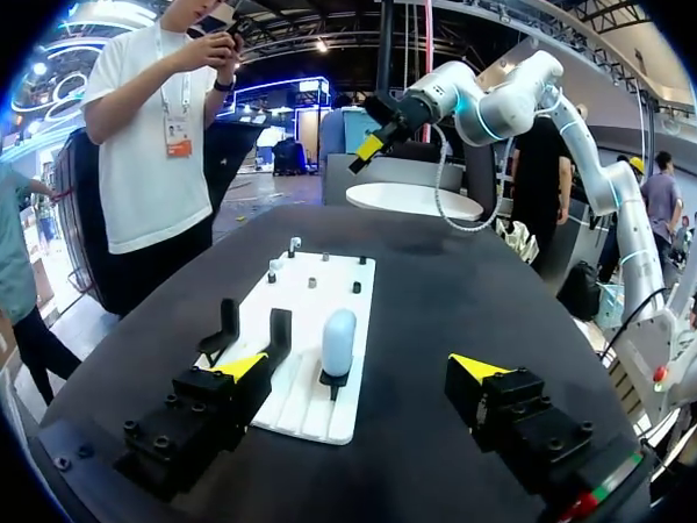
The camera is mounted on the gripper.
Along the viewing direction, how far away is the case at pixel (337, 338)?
~16 centimeters
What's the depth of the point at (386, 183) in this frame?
~141 centimeters
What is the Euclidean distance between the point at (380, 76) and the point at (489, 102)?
~260 centimeters
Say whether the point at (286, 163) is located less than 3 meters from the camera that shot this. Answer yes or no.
no
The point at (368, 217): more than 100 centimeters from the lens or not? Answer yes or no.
no
